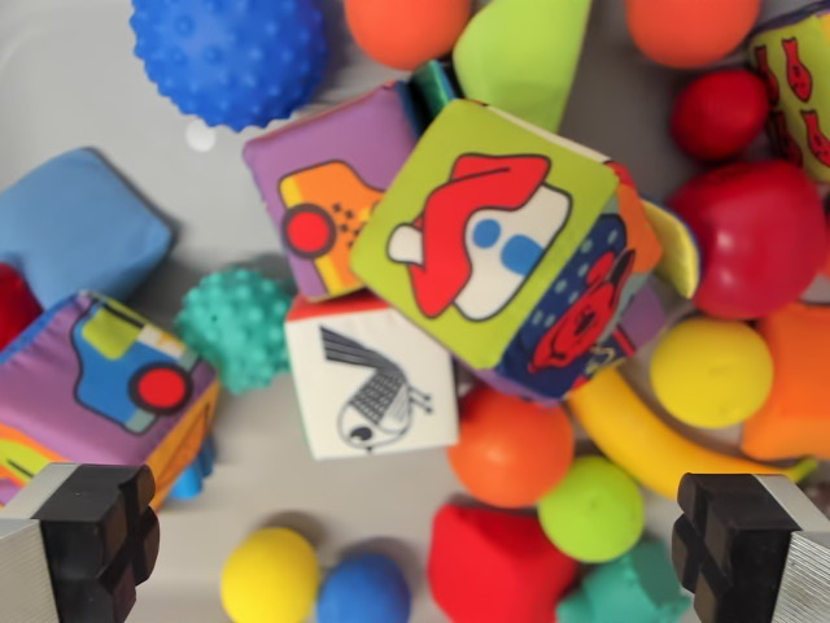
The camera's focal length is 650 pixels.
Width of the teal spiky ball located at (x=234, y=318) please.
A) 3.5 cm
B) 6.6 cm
B
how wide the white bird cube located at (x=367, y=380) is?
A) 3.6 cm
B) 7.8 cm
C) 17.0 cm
B
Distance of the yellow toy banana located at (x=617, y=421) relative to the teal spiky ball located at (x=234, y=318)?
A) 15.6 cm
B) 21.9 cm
B
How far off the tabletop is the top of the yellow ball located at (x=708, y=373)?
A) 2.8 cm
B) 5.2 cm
B
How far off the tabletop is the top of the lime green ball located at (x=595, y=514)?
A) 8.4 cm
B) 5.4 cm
B
